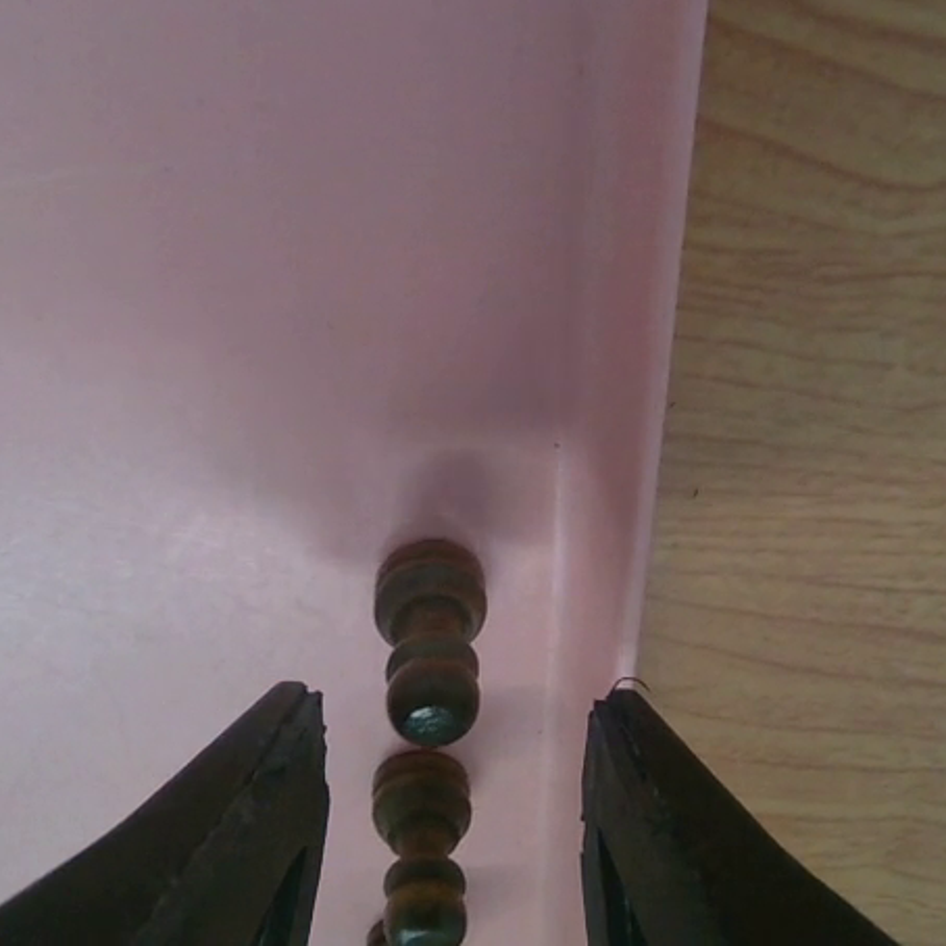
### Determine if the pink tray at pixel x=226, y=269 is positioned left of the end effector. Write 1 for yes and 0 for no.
1

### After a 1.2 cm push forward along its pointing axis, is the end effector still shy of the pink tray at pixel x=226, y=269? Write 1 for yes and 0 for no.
1

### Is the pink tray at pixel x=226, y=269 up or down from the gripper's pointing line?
up

